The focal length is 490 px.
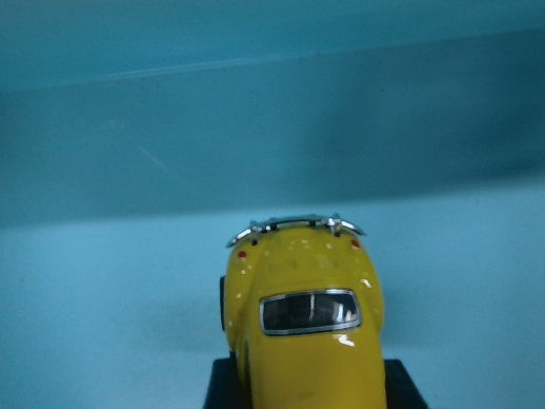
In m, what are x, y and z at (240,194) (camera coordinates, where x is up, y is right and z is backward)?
(0.004, -0.014, -0.205)

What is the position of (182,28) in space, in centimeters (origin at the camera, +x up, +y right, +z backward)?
(5.6, -2.9, -15.6)

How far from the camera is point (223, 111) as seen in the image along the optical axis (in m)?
0.202

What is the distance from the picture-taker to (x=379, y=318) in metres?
0.137

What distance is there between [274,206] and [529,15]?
0.381ft

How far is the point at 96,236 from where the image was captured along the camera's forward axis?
21.7 cm

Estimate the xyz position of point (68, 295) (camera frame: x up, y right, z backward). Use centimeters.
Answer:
(-4.2, -9.3, -22.3)

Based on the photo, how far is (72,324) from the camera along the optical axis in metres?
0.225

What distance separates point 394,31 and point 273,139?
0.062 meters

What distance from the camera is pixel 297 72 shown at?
195 mm

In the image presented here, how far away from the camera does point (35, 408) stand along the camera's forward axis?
235mm

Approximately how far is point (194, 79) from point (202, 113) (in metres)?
0.014

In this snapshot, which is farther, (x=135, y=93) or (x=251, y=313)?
(x=135, y=93)

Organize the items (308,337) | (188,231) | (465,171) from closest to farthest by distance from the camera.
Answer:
(308,337) < (465,171) < (188,231)

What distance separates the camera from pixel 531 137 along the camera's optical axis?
0.184 metres

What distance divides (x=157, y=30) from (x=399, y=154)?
101 mm

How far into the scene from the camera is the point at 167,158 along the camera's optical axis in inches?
8.18

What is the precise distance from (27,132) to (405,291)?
0.582 ft

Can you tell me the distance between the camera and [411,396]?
13.0 cm

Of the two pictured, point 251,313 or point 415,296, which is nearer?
point 251,313

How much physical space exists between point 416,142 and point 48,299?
0.582 ft

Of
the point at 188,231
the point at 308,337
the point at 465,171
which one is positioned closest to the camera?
the point at 308,337

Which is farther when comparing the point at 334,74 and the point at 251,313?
the point at 334,74
